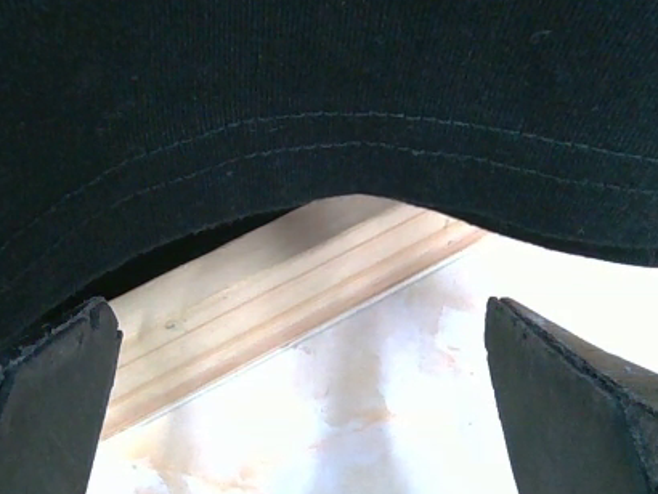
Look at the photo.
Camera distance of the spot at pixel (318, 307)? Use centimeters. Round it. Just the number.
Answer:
22
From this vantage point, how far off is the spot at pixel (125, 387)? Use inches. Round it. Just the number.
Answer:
8
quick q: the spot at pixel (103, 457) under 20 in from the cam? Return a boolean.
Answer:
True
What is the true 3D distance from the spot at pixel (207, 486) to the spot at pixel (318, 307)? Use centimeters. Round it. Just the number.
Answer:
7
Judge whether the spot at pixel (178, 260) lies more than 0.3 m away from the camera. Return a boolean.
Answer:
False
